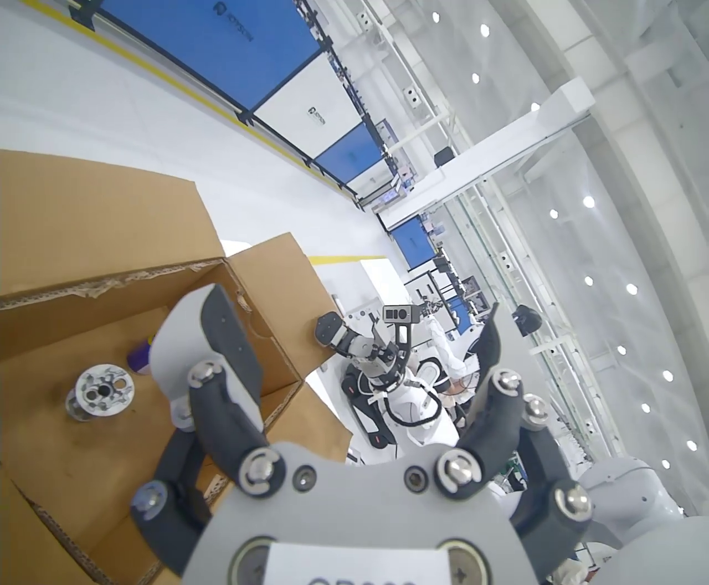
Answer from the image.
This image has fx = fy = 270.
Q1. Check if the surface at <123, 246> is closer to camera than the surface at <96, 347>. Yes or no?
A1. yes

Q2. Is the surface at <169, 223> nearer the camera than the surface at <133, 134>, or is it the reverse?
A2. the surface at <169, 223>

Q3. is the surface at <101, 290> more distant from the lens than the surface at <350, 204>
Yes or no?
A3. no

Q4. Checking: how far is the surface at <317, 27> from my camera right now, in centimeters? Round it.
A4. around 214 centimeters

